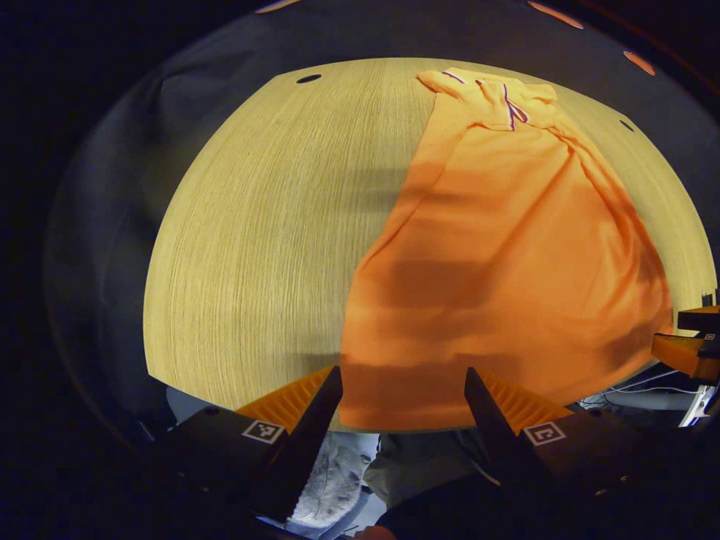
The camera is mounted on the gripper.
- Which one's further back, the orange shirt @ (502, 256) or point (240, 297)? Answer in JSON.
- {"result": "point (240, 297)"}
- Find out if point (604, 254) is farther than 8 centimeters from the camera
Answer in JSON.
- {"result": true}
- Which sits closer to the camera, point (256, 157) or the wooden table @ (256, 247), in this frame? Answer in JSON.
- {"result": "wooden table @ (256, 247)"}
